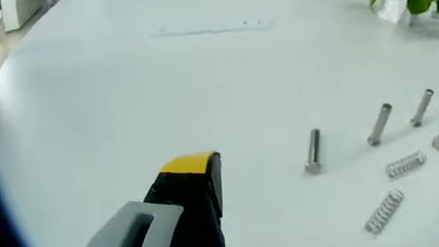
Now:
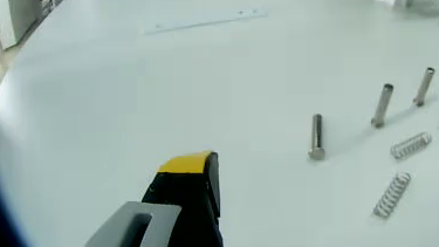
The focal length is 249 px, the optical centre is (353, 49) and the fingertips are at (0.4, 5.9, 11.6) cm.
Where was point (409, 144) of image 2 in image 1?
[403, 163]
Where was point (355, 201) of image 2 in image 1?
[348, 217]
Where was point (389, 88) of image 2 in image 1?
[387, 108]
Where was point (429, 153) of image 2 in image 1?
[423, 173]
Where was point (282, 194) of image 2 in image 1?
[278, 205]
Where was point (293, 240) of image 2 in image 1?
out of view
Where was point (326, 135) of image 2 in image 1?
[323, 150]
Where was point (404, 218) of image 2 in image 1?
[396, 234]
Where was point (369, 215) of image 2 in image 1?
[361, 231]
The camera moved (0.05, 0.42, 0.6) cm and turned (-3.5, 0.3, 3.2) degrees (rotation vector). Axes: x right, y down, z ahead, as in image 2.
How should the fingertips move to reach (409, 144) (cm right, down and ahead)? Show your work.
Match in image 1: (403, 163)
Lens distortion: too large to triangulate
Depth: about 25.9 cm
Right of the camera: about 6.2 cm
Down from the camera: about 10.7 cm
Offset = (right, down, depth) - fingertips = (6.2, 10.7, 25.9) - (0.4, 5.9, 11.6) = (5.8, 4.8, 14.3) cm
Between the fingers? no
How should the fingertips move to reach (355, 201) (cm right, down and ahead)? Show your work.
Match in image 1: (348, 217)
Lens distortion: too large to triangulate
Depth: about 19.3 cm
Right of the camera: about 0.1 cm
Down from the camera: about 13.7 cm
Offset = (right, down, depth) - fingertips = (0.1, 13.7, 19.3) - (0.4, 5.9, 11.6) = (-0.3, 7.8, 7.7) cm
Between the fingers? no
